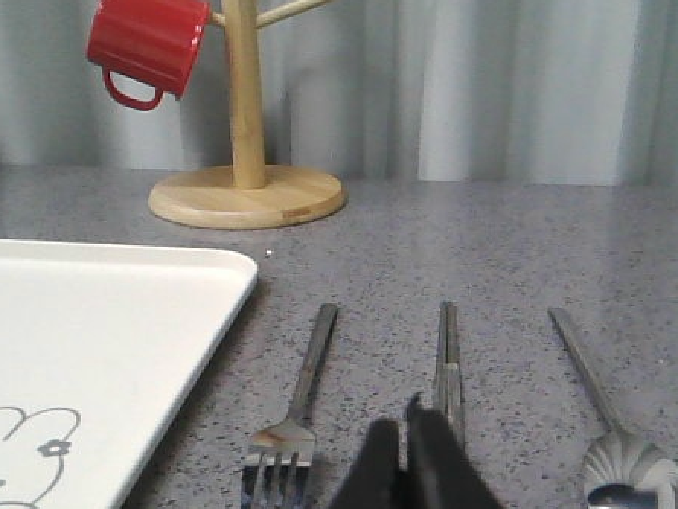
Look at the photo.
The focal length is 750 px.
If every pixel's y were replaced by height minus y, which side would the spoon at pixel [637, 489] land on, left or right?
right

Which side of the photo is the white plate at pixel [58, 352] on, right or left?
left

